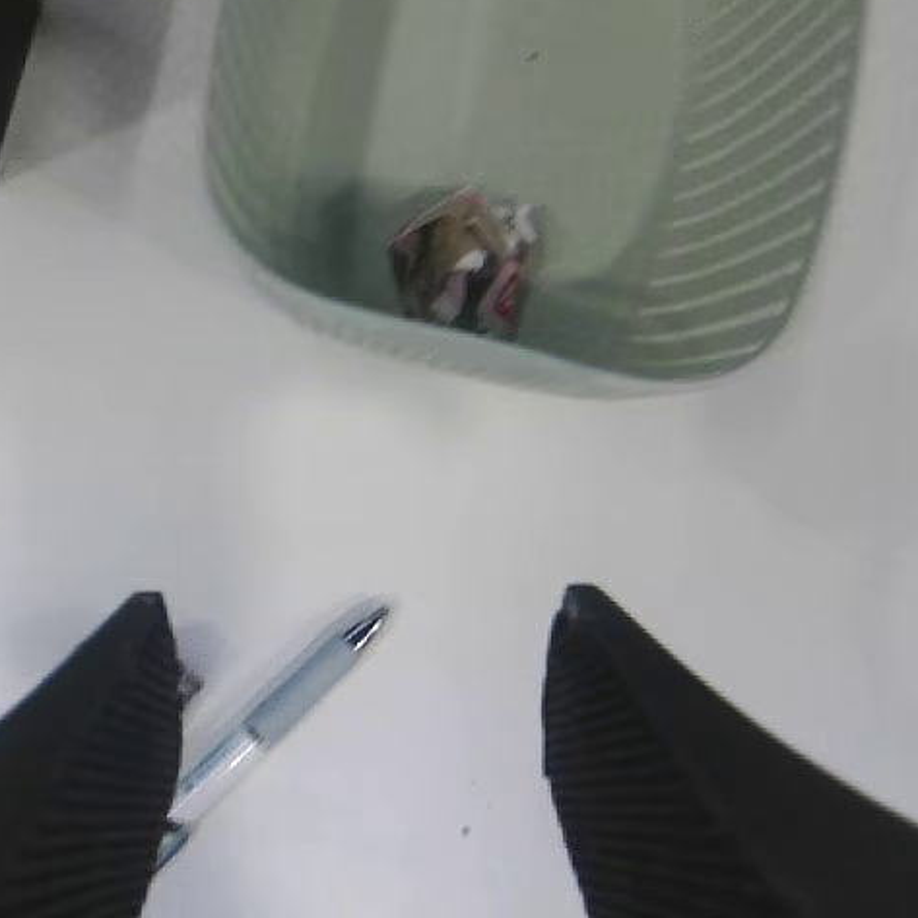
1. What is the lateral distance, with direction, from the gripper tips to the paper wad located at column 462, row 257 in m?
right: 0.036 m
2. Let me know the depth of the paper wad located at column 462, row 257. In m, please.
0.291 m
